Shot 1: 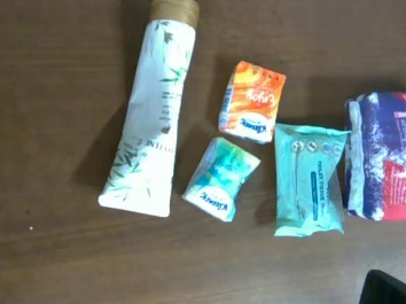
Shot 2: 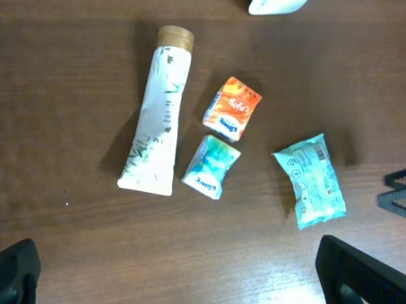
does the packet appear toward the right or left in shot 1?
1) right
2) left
1) right
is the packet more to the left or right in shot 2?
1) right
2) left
1) right
